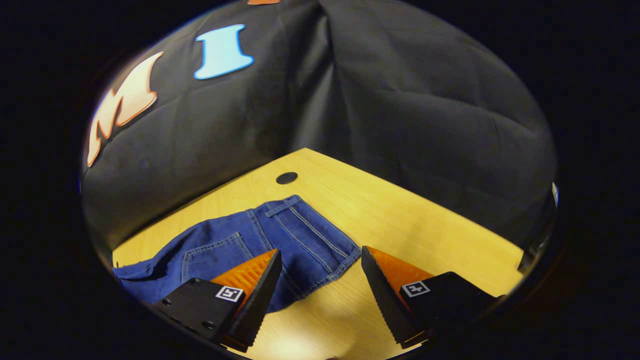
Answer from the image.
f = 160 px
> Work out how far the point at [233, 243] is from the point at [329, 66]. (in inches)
~28.9 inches
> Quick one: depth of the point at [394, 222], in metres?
~0.224 metres
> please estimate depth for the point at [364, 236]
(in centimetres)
~21.1 centimetres
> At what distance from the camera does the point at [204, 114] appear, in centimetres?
~28.7 centimetres
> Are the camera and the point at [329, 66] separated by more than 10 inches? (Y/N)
Y
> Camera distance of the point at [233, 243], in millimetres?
~204 millimetres
